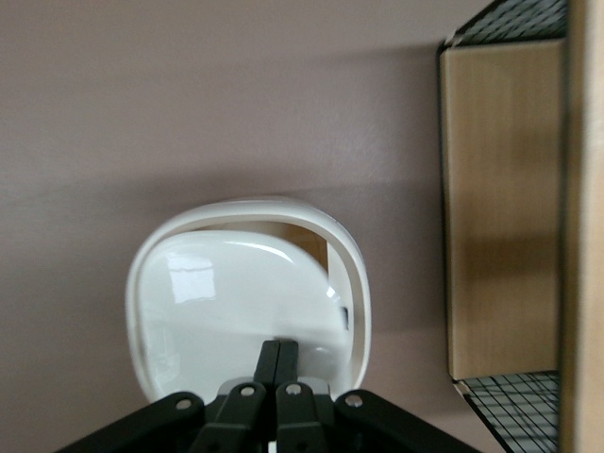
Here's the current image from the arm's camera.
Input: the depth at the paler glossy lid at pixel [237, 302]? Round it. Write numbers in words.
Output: Eighteen centimetres.
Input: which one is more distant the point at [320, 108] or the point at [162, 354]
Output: The point at [320, 108].
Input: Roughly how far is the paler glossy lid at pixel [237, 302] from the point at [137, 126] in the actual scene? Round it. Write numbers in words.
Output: Twenty-one centimetres.
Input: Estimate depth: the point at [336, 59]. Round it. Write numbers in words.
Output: Thirty-one centimetres.
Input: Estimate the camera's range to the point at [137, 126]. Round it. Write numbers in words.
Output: Thirty-one centimetres.
